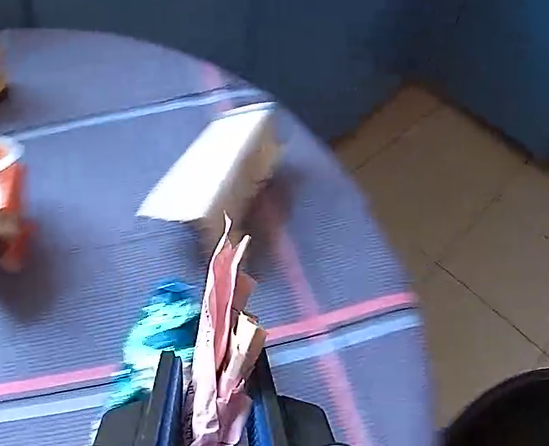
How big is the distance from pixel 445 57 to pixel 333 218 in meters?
1.268

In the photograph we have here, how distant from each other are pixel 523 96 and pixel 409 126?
333 mm

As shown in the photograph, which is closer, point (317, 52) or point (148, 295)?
point (148, 295)

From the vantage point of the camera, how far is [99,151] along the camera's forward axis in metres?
0.269

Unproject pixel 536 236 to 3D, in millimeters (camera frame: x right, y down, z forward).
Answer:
(639, 29, 1104)

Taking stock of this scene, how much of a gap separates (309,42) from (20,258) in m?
0.828

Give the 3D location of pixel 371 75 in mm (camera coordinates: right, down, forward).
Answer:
(243, -360, 1187)

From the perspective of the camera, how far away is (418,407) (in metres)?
0.187

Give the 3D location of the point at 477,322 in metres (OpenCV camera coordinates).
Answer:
(0.410, 0.193, 0.935)

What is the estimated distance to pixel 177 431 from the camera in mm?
92

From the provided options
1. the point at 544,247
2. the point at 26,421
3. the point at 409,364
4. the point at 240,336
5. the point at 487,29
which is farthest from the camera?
the point at 487,29

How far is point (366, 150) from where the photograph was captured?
123.0 cm

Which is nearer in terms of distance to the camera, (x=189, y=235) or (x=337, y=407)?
(x=337, y=407)

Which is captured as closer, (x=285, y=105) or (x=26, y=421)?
(x=26, y=421)

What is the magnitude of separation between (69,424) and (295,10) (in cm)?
82.2

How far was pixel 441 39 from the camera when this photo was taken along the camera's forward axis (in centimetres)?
130.6

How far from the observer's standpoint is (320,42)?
953mm

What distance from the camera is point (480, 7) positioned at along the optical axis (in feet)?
3.795

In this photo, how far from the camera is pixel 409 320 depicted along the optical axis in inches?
8.47

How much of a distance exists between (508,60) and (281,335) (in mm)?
1251

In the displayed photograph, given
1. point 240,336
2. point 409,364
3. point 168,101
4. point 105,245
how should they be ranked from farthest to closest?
point 168,101, point 105,245, point 409,364, point 240,336

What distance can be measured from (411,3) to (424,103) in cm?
34.4

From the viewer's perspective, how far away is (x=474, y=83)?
1.302m
